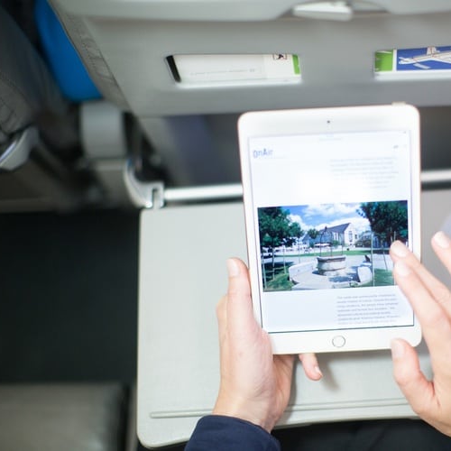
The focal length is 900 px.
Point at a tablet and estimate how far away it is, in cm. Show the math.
Pixel: (330, 224)
Endpoints: (330, 108), (330, 350)
Apparent size = 350 - 108 = 242 px
Real size ~ 19.5 cm
Depth = focal length * real size / apparent size = 900 * 19.5 / 242 = 72.5 cm
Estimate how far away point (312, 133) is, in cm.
71.4
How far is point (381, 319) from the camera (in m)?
0.744
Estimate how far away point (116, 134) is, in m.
0.944
